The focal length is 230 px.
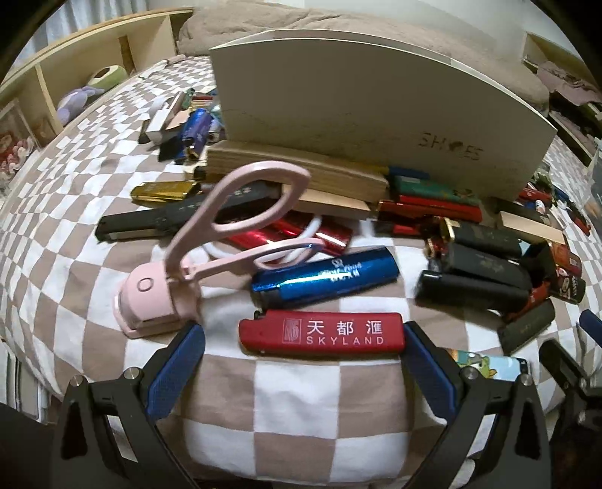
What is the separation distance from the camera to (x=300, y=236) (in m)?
0.130

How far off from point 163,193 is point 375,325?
6.41 inches

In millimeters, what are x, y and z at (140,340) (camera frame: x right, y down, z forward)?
(-88, 46, 101)

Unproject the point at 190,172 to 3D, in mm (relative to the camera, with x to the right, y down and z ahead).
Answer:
(-89, -70, 166)

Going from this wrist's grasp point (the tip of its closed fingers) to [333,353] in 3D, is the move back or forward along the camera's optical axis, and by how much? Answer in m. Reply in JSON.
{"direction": "back", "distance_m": 0.032}

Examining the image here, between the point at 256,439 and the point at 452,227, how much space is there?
0.540ft

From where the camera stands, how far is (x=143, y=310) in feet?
0.307

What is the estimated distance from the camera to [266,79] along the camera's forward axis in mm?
114

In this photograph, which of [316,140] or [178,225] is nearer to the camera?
[178,225]

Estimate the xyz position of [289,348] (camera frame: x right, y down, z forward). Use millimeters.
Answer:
(-4, 41, 98)

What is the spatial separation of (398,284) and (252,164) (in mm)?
101

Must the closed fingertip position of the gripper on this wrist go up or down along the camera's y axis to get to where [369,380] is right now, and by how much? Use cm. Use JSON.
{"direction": "down", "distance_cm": 2.4}

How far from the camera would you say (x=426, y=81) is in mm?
99

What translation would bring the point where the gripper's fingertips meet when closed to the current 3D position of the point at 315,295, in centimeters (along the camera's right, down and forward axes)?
(0.9, -1.6, -1.7)

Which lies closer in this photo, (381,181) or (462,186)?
(381,181)

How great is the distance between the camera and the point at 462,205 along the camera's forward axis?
146 millimetres

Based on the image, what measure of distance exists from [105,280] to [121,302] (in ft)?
0.109

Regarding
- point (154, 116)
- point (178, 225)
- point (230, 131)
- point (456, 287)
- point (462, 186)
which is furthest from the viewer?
point (154, 116)

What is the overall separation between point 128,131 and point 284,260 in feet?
1.130

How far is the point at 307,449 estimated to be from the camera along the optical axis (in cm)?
8.1

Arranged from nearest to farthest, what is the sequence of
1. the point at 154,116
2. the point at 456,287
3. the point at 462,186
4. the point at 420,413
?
the point at 420,413 → the point at 456,287 → the point at 462,186 → the point at 154,116

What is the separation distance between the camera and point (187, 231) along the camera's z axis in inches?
3.24

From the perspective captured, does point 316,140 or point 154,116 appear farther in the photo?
point 154,116

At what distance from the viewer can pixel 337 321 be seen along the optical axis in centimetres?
10.3

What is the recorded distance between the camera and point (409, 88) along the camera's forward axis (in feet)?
0.352

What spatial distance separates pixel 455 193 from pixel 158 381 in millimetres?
218

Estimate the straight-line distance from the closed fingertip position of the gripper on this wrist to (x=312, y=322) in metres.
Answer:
0.029
